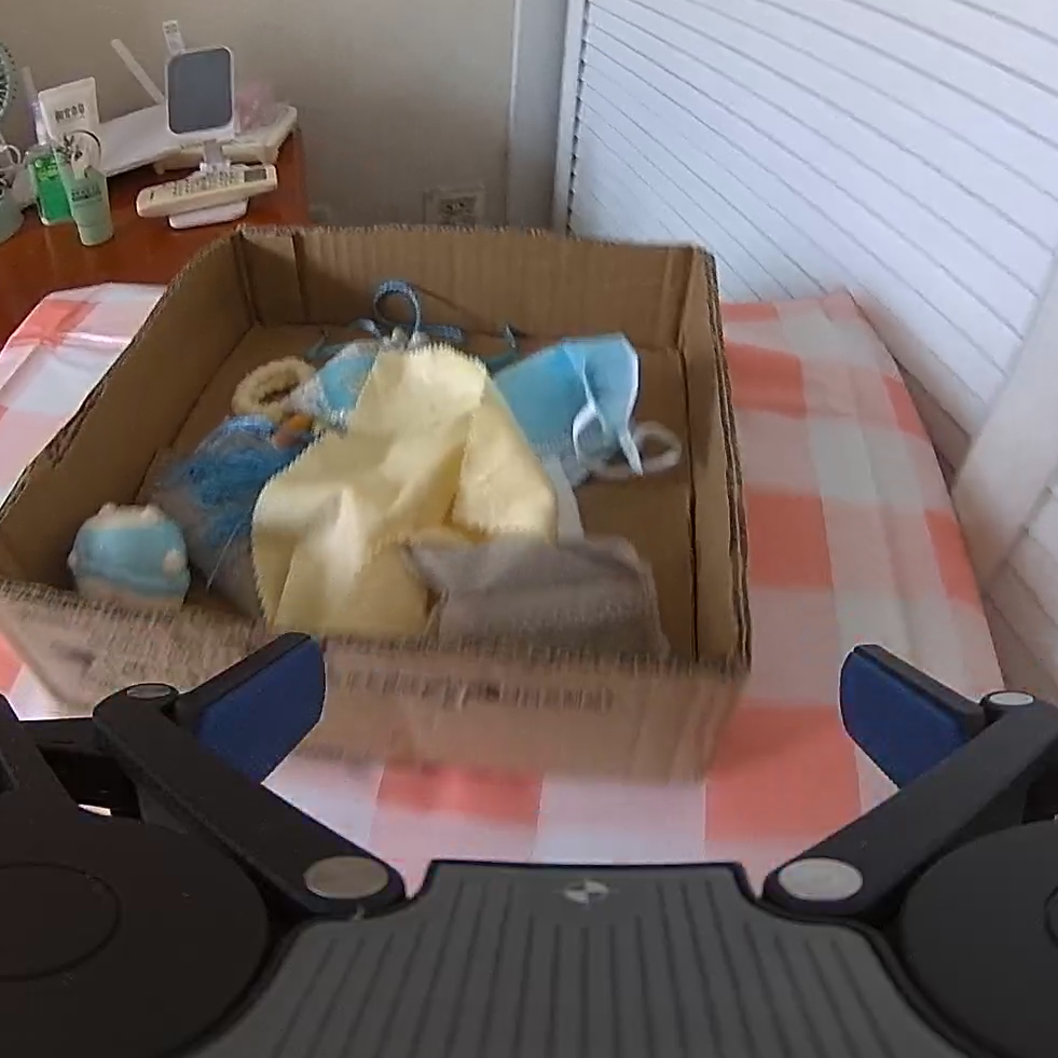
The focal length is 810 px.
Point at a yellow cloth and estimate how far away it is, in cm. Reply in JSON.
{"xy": [436, 462], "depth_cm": 29.9}
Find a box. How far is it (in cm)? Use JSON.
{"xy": [268, 291], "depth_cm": 41.4}
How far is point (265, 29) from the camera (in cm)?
79.7
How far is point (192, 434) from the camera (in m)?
0.356
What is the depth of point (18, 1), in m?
0.641
